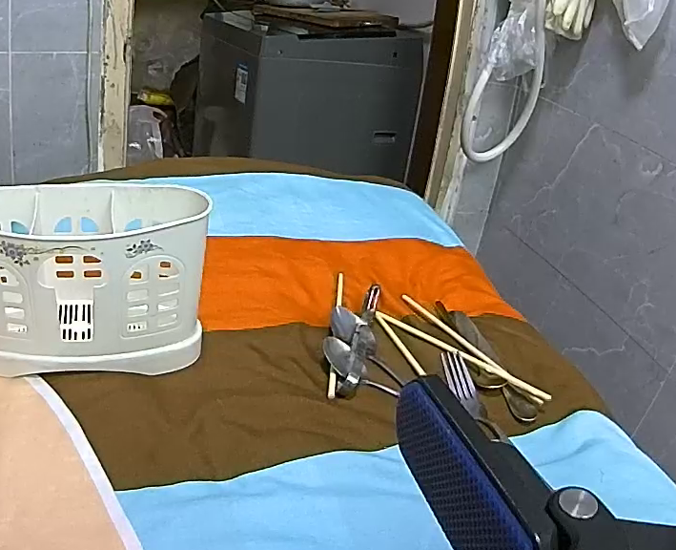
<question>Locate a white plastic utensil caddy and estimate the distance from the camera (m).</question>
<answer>x=73, y=280, 0.347 m</answer>
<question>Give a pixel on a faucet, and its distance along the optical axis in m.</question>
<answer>I can't see the faucet here.</answer>
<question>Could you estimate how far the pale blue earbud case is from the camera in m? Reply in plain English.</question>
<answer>No pale blue earbud case in view, so I can't say.</answer>
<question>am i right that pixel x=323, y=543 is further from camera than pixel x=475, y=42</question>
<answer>No.</answer>
